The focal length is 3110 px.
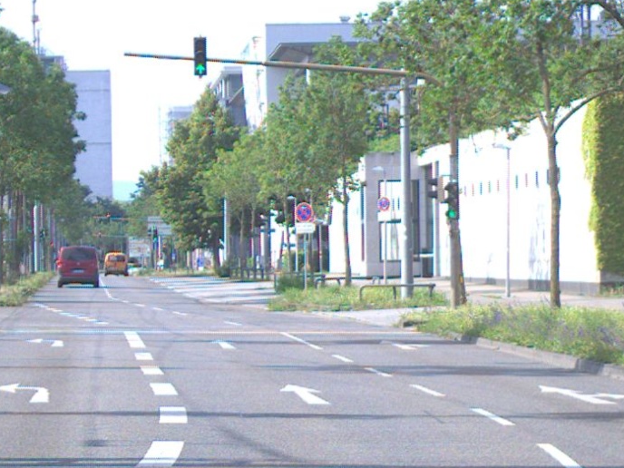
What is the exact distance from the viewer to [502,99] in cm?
6839

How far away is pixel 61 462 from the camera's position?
23628 mm

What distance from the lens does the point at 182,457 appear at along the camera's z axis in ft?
78.7

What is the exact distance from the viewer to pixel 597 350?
1789 inches

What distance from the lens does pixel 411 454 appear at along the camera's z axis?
24.8 meters

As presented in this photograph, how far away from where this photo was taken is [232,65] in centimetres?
6588

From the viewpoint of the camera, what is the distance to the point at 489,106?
7065cm
